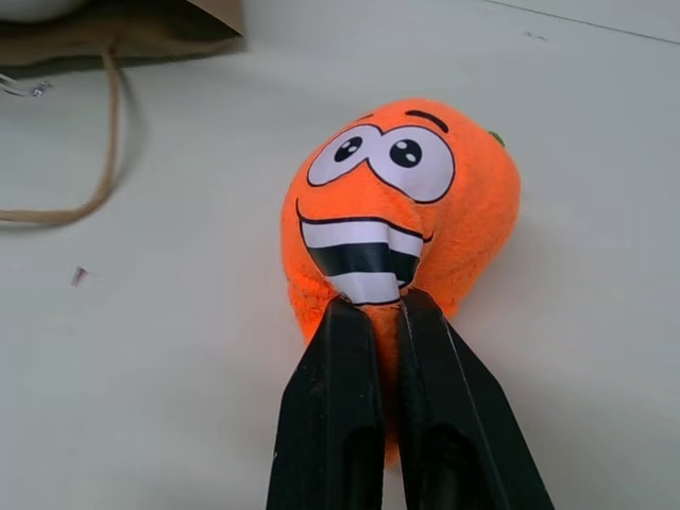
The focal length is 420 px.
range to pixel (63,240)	166 mm
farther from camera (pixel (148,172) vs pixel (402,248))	pixel (148,172)
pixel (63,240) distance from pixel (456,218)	151 mm
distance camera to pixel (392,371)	80 mm
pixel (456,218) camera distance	104 mm
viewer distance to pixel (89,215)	172 mm
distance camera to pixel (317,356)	74 mm
